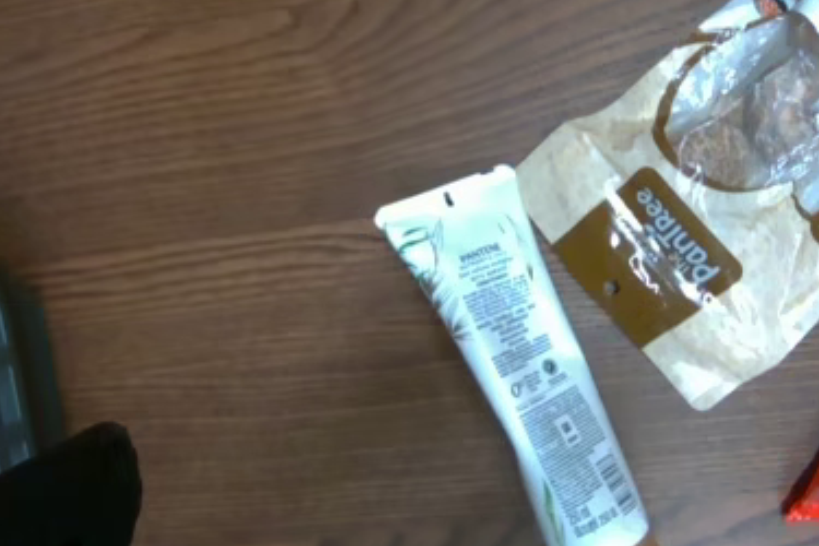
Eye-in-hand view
the tube sideways correction = 21 millimetres left
fingertip approach offset of the packet near (x=713, y=193) = 235 millimetres
the packet near (x=713, y=193) sideways distance from gripper = 100 millimetres right
